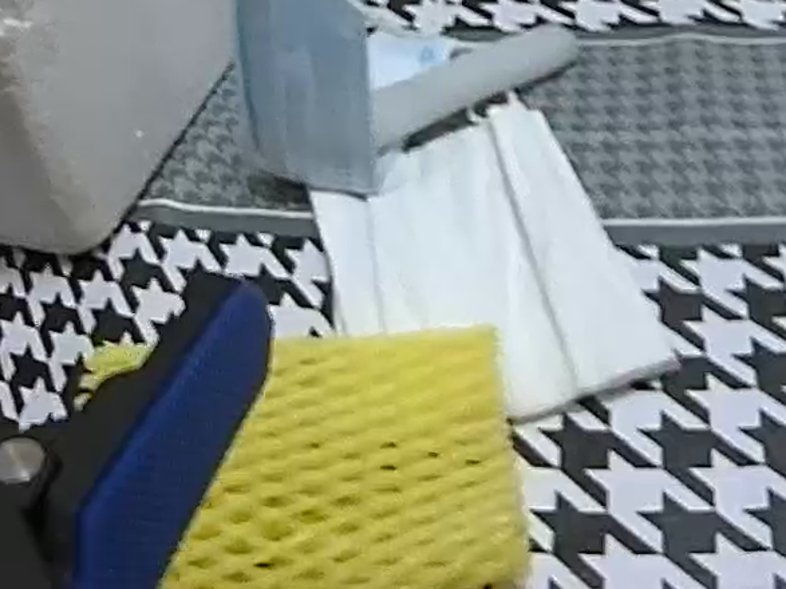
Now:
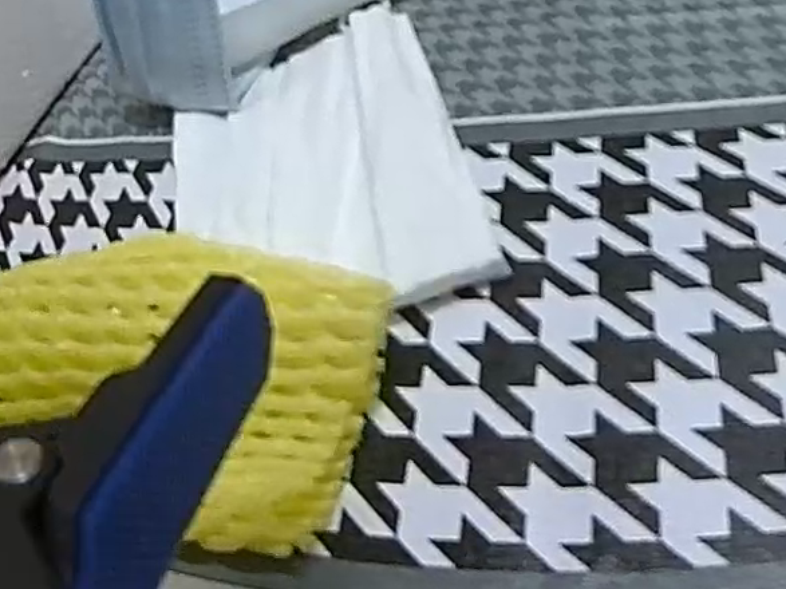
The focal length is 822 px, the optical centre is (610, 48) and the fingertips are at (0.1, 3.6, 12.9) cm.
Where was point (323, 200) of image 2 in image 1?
[487, 292]
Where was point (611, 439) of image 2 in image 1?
[783, 511]
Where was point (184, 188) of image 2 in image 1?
[339, 271]
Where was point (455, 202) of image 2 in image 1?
[624, 303]
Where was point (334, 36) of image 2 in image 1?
[470, 128]
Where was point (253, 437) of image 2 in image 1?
[422, 501]
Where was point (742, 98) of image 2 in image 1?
out of view
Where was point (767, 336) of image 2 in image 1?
out of view
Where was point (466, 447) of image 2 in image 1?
[659, 521]
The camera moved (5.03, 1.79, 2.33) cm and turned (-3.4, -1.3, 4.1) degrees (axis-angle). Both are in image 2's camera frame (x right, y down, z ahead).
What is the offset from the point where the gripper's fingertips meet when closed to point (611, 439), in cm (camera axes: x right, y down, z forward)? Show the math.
Match in image 1: (783, 511)
Lens distortion: too large to triangulate
Depth by eye ≈ 14.6 cm
Right of the camera ≈ 0.0 cm
Down from the camera ≈ 7.6 cm
Offset = (right, down, depth) - fingertips = (0.0, 7.6, 14.6) - (0.1, 3.6, 12.9) = (-0.1, 4.0, 1.7) cm
Between the fingers? no
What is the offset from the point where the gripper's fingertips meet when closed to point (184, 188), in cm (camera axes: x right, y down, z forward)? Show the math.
Match in image 1: (339, 271)
Lens distortion: too large to triangulate
Depth by eye ≈ 20.7 cm
Right of the camera ≈ -12.0 cm
Down from the camera ≈ 3.9 cm
Offset = (right, down, depth) - fingertips = (-12.0, 3.9, 20.7) - (0.1, 3.6, 12.9) = (-12.1, 0.3, 7.8) cm
Between the fingers? no
